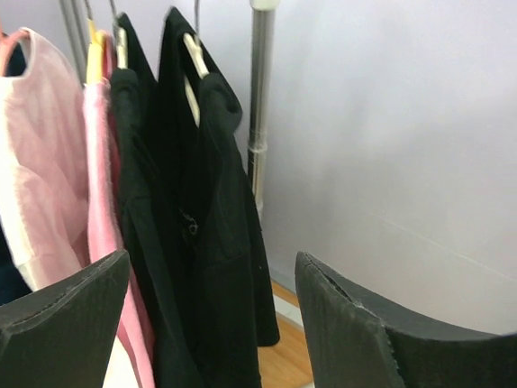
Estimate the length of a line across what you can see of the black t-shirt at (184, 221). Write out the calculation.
Real size ~ 10.4 cm
Edge pixels: (122, 232), (254, 209)
Apparent size = sqrt((254 - 122)**2 + (232 - 209)**2) = 134 px
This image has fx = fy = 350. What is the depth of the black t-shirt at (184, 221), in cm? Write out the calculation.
Depth = focal length * real size / apparent size = 350 * 10.4 / 134 = 27.2 cm
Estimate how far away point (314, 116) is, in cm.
50.6
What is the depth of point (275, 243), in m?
0.70
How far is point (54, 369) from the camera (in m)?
0.09
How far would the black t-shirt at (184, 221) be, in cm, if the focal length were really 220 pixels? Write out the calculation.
Depth = focal length * real size / apparent size = 220 * 10.4 / 134 = 17.1 cm
